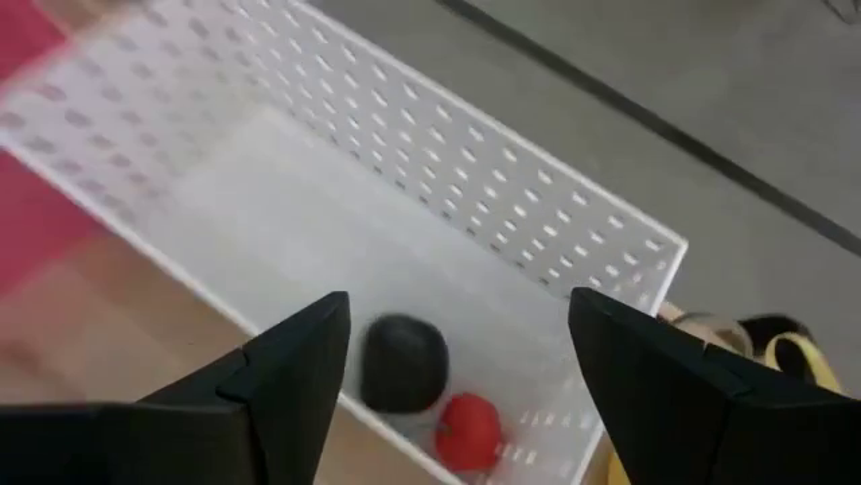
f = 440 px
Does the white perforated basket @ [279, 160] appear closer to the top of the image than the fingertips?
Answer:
yes
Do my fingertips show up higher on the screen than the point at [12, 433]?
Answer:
yes
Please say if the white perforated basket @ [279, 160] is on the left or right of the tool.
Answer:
left
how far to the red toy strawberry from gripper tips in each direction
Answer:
right by 1.3 centimetres; down by 12.6 centimetres; forward by 9.2 centimetres
